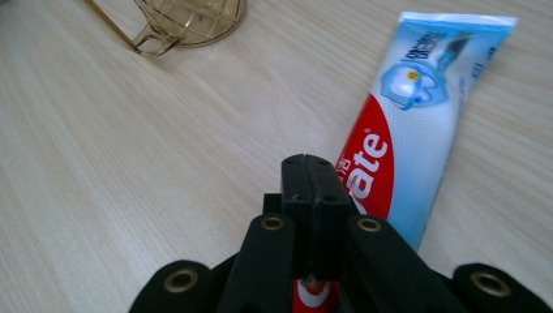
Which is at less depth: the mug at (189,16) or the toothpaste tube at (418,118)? toothpaste tube
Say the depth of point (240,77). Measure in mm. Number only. 180
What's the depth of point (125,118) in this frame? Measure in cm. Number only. 17.6
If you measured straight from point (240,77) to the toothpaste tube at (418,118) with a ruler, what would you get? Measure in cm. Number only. 10.7
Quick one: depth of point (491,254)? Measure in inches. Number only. 4.7
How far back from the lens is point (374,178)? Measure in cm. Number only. 11.9
